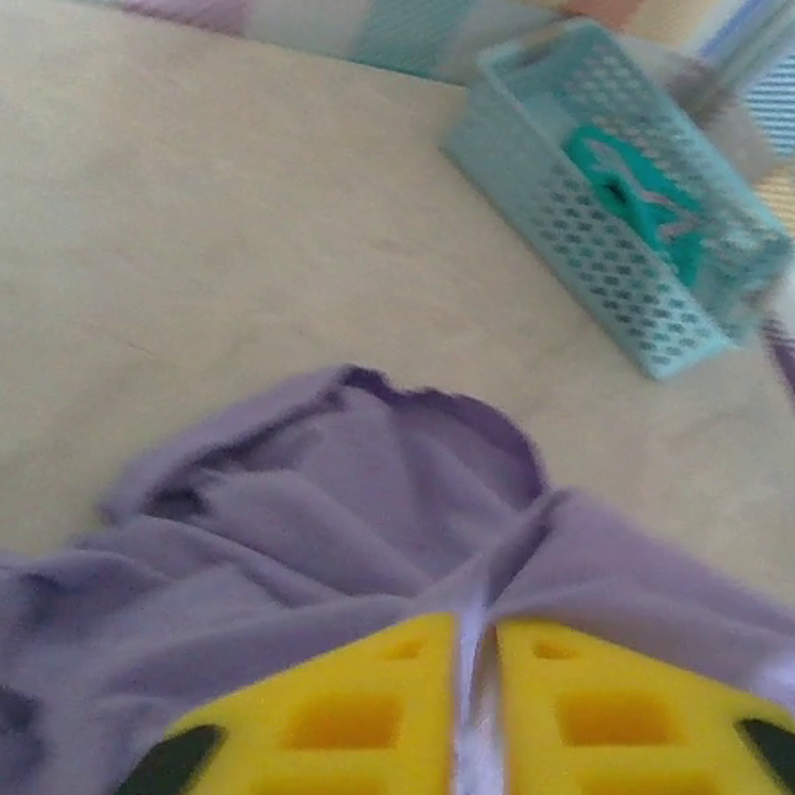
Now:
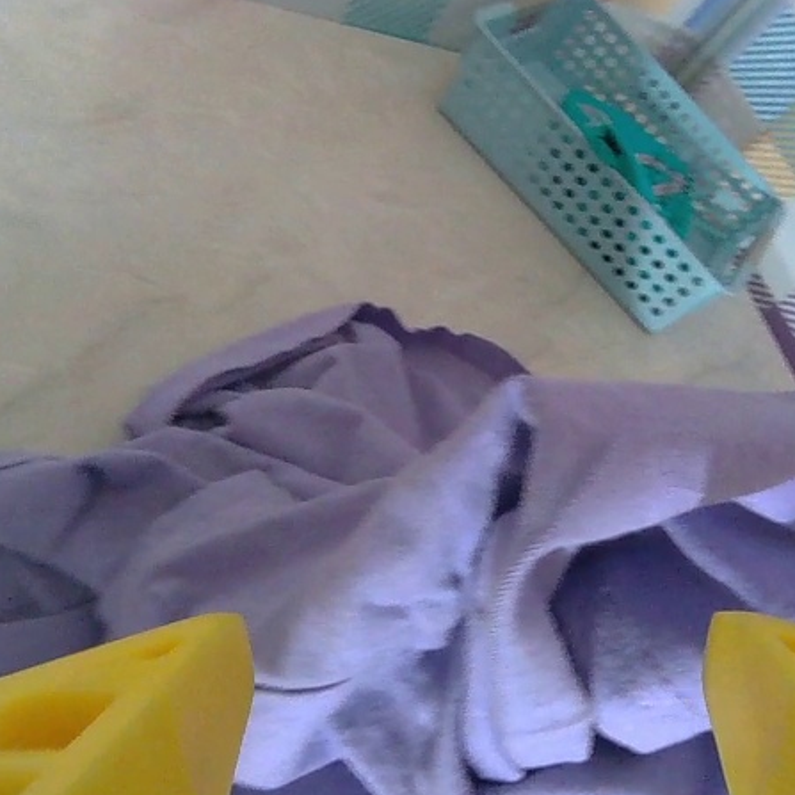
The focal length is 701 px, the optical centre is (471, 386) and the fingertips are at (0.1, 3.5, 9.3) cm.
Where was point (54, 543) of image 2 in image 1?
out of view
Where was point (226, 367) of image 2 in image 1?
[205, 442]
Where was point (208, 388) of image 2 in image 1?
[186, 465]
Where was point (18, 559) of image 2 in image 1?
out of view
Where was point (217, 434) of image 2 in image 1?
[189, 523]
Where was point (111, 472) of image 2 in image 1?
[63, 579]
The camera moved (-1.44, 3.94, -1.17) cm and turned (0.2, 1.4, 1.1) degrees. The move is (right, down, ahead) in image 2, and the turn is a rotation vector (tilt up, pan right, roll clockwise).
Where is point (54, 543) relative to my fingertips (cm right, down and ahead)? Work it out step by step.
Match in image 1: out of view, so can't triangulate
Depth by eye ≈ 23.1 cm
Right of the camera ≈ -13.9 cm
Down from the camera ≈ 5.2 cm
Offset = (right, down, depth) − fingertips = (-13.9, 5.2, 23.1) − (0.1, 3.5, 9.3) = (-14.0, 1.7, 13.8) cm
Between the fingers? no
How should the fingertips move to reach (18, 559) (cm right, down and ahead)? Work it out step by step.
Match in image 1: out of view, so can't triangulate
Depth by eye ≈ 24.1 cm
Right of the camera ≈ -15.8 cm
Down from the camera ≈ 6.0 cm
Offset = (right, down, depth) − fingertips = (-15.8, 6.0, 24.1) − (0.1, 3.5, 9.3) = (-15.9, 2.5, 14.8) cm
Between the fingers? no
